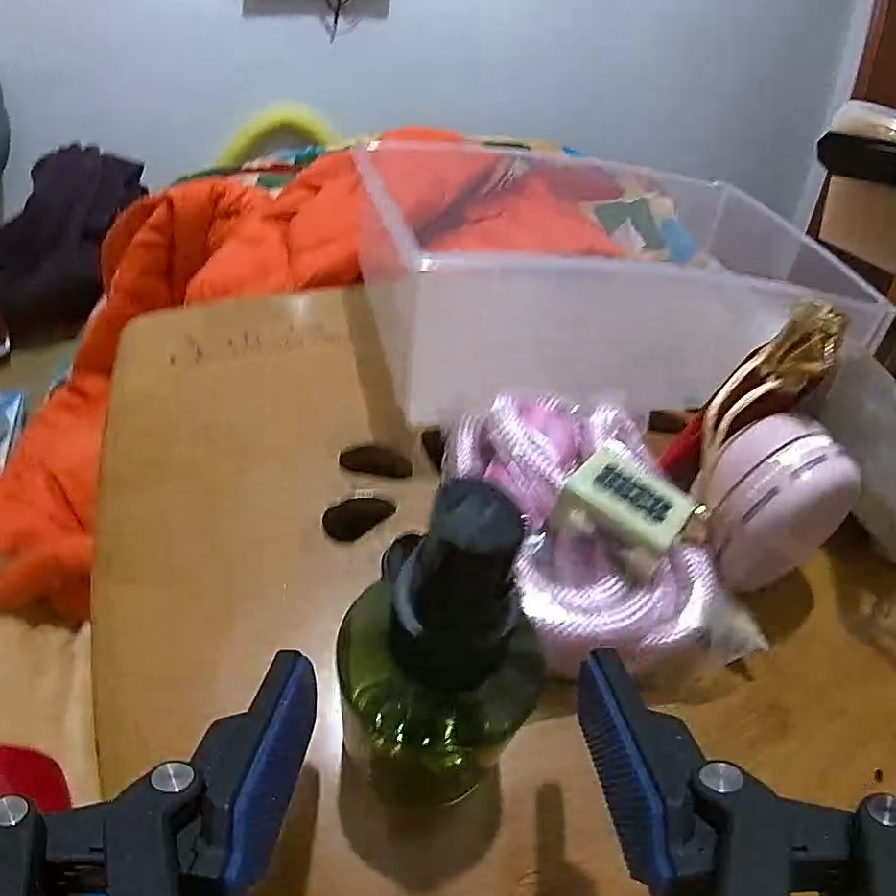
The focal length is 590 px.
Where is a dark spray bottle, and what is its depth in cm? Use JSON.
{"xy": [440, 666], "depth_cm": 9.2}
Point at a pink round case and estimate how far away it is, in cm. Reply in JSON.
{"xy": [782, 484], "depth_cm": 14.8}
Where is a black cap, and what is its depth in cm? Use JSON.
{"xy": [457, 614], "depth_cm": 8.3}
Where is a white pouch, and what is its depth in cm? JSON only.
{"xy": [861, 406], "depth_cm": 18.1}
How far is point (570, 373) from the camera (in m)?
0.220
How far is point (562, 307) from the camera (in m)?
0.193
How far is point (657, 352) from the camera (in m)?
0.221
